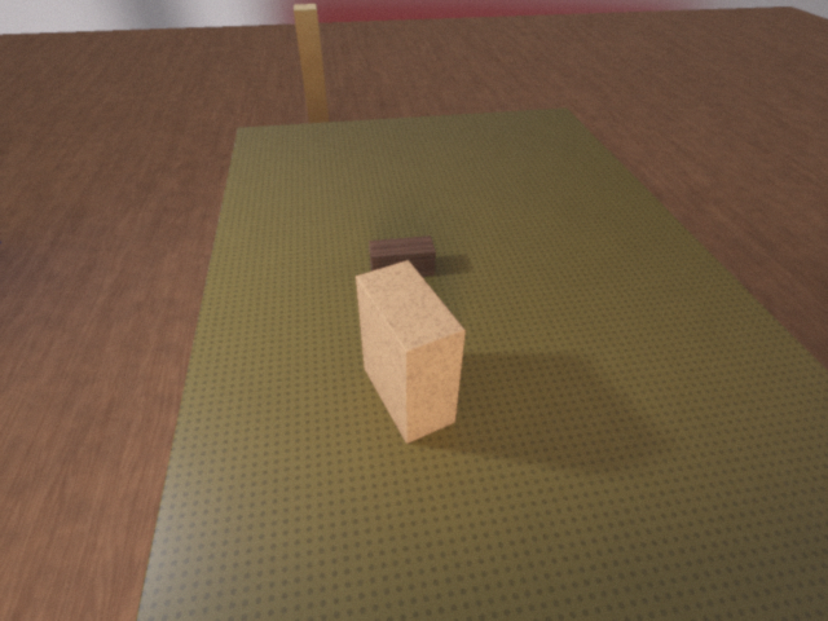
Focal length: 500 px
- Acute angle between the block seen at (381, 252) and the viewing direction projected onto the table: 81 deg
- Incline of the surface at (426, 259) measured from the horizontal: 89 deg
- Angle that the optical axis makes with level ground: 44 deg
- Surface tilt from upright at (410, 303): 90 deg
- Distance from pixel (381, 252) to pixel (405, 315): 0.270 m
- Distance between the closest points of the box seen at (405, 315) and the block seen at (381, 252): 0.153 m
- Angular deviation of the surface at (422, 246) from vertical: 88 deg
